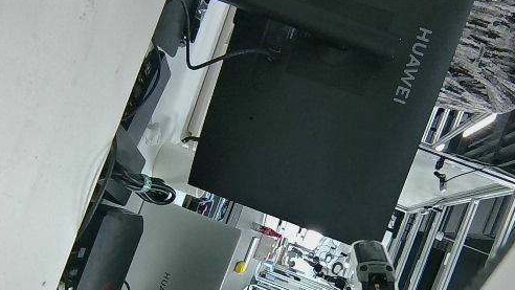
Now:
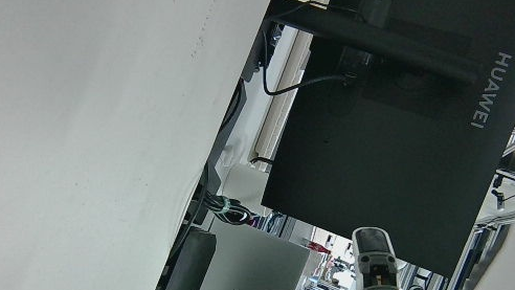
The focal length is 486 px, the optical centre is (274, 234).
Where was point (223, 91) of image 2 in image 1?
[128, 60]
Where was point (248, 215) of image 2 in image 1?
[173, 194]
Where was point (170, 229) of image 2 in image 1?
[75, 207]
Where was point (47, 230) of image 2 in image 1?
out of view
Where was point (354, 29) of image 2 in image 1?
[276, 2]
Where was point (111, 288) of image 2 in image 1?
[3, 269]
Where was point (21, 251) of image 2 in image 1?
out of view
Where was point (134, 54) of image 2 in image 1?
[0, 11]
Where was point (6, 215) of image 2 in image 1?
out of view
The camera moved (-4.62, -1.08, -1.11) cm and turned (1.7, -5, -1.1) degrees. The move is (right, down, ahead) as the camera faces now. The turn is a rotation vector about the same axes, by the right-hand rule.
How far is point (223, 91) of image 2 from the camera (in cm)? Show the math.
In image 1: (128, 60)
Lens distortion: small
Without the rotation = (128, 60) rotated by (-1.7, 5, 1.1) degrees = (177, 77)
Parallax in x = 177 - 223 = -46 px
Pixels from centre = 177 - 274 = -97 px
Depth = (focal length * move right - pixels from centre * move ahead) / parallax = (486 * (-4.62) - (-97) * (-1.11)) / (-46) = (-2245.32 - 107.67) / (-46) = -2352.99 / (-46) = 51.2 cm
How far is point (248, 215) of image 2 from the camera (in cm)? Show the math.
In image 1: (173, 194)
Lens distortion: small
Without the rotation = (173, 194) rotated by (-1.7, 5, 1.1) degrees = (217, 207)
Parallax in x = 217 - 248 = -31 px
Pixels from centre = 217 - 274 = -57 px
Depth = (focal length * move right - pixels from centre * move ahead) / parallax = (486 * (-4.62) - (-57) * (-1.11)) / (-31) = (-2245.32 - 63.27) / (-31) = -2308.59 / (-31) = 74.5 cm
